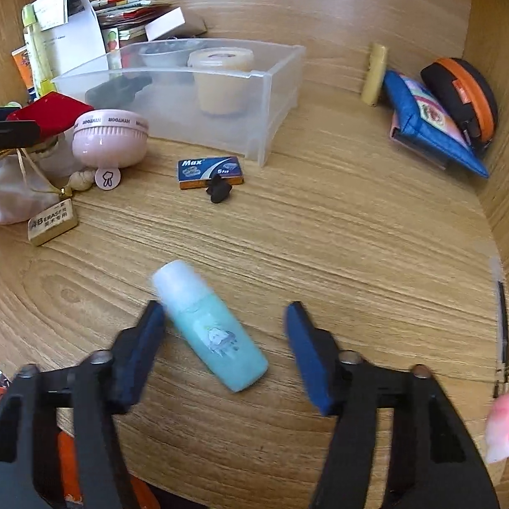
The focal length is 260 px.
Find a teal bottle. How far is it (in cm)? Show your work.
Pixel: (211, 325)
Endpoints: (186, 341), (228, 308)
Size in pixels = √((228 - 186)² + (341 - 308)²) = 53 px
Actual size ≈ 2.4 cm
Depth = focal length · actual size / size in pixels = 260 · 2.4 / 53 = 11.8 cm
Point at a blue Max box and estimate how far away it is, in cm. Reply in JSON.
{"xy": [211, 172], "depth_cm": 18.4}
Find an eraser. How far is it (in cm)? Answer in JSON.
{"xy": [52, 223], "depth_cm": 15.3}
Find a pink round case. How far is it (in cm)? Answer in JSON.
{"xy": [111, 137], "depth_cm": 15.3}
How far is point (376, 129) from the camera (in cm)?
25.8
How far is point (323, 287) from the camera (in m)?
0.136
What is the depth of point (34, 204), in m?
0.158
